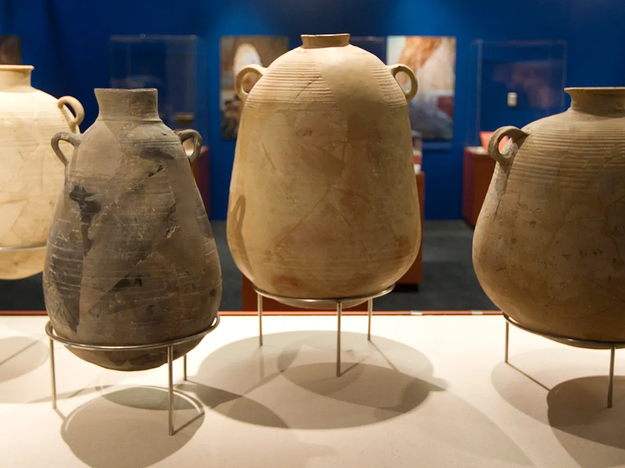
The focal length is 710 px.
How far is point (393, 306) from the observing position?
395 cm

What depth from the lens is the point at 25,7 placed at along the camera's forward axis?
385cm

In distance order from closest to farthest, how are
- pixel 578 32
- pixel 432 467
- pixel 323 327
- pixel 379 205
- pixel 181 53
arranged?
pixel 432 467 → pixel 379 205 → pixel 323 327 → pixel 181 53 → pixel 578 32

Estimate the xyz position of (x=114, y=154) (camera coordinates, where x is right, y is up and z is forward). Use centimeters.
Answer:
(-48, 19, 173)

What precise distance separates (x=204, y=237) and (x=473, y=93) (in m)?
3.44

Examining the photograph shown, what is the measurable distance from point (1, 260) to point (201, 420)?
92cm

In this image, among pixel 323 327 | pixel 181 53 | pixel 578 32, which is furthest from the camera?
pixel 578 32

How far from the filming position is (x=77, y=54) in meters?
3.91

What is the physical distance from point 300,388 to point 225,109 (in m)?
2.72

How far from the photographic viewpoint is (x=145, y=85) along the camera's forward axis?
371 centimetres

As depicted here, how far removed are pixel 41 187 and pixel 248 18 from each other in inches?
99.4

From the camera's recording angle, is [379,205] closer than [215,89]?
Yes

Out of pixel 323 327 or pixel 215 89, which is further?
pixel 215 89

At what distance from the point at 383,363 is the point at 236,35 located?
278cm

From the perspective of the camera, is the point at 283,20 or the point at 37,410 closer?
the point at 37,410

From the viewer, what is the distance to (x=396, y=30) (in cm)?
456

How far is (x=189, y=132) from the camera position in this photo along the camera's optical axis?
6.15 feet

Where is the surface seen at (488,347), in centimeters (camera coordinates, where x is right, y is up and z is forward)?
(61, -39, 247)

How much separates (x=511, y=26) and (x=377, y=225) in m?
3.12

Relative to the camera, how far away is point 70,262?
5.70ft

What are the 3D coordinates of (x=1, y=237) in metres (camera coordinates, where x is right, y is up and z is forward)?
(-0.97, -0.01, 2.24)

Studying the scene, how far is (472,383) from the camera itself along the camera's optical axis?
2.18 m

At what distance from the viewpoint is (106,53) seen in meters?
3.97
